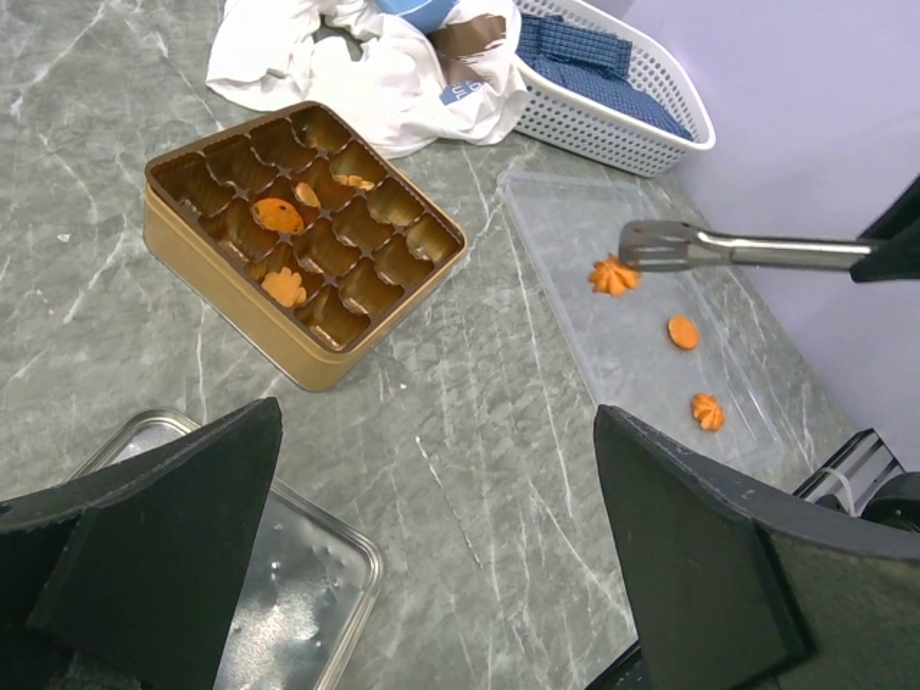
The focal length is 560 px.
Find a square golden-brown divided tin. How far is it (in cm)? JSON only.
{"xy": [375, 245], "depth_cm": 45.3}
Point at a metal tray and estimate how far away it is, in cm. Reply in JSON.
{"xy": [314, 574], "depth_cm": 35.1}
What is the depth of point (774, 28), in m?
0.73
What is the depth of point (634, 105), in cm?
75.7
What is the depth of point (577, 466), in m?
0.49
